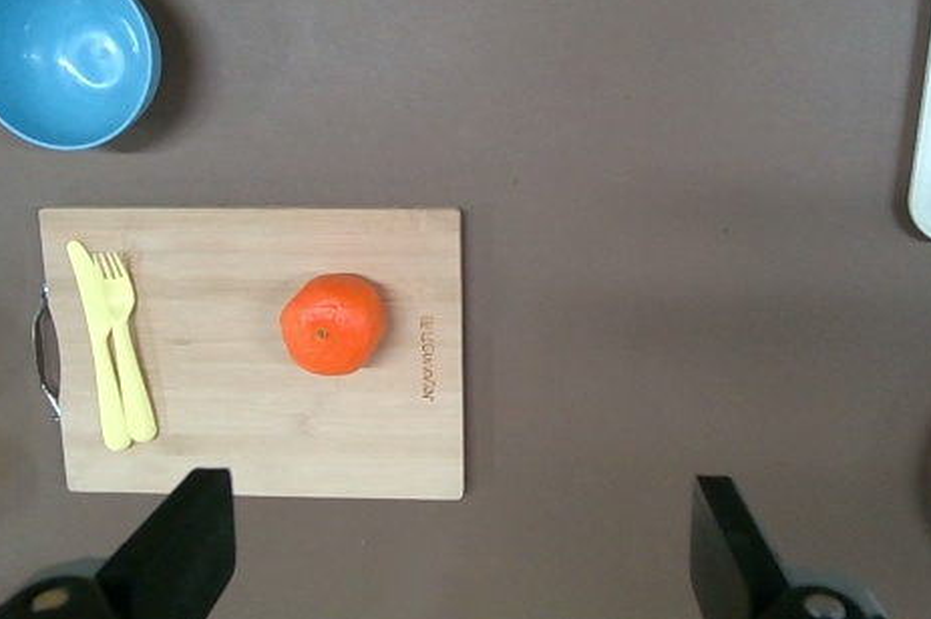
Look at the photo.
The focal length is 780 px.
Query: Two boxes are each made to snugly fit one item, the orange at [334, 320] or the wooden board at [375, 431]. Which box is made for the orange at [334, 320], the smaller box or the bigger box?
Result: The smaller box
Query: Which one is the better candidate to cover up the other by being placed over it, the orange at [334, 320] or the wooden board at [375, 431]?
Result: The wooden board
